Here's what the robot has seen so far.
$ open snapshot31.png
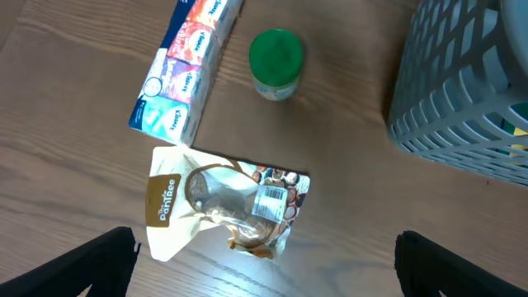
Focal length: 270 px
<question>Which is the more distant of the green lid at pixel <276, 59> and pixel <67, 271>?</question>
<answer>the green lid at pixel <276, 59></answer>
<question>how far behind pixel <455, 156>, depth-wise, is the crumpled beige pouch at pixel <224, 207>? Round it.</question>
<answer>6 centimeters</answer>
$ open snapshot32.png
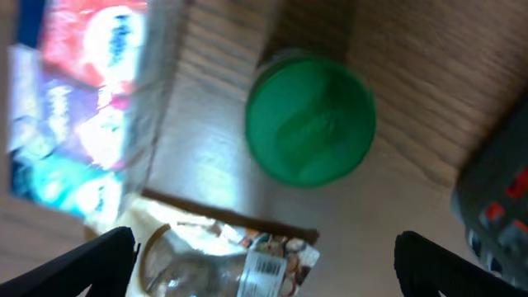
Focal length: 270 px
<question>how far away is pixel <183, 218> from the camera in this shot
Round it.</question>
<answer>25 centimeters</answer>
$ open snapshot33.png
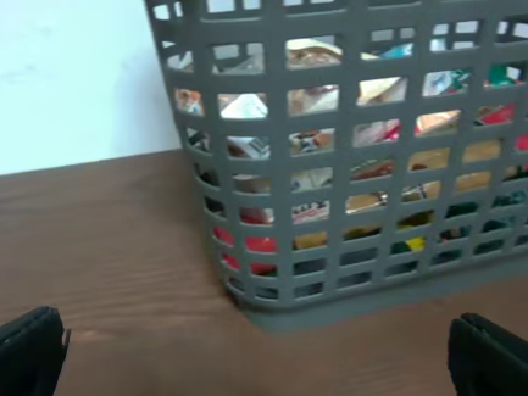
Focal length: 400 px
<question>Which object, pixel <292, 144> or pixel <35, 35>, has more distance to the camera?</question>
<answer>pixel <35, 35></answer>
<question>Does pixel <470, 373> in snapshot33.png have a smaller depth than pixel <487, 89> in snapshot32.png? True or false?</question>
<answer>true</answer>
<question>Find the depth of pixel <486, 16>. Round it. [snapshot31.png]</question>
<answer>16 centimeters</answer>
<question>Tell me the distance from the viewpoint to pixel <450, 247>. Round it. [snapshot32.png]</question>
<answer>27 centimeters</answer>
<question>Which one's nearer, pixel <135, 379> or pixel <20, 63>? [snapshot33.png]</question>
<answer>pixel <135, 379></answer>
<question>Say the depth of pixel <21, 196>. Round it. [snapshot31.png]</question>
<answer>39 centimeters</answer>
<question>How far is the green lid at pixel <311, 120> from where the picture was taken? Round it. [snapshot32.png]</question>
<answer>13 centimeters</answer>
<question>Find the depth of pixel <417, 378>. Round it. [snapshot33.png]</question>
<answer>27 centimeters</answer>
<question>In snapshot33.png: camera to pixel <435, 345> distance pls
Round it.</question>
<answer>29 centimeters</answer>
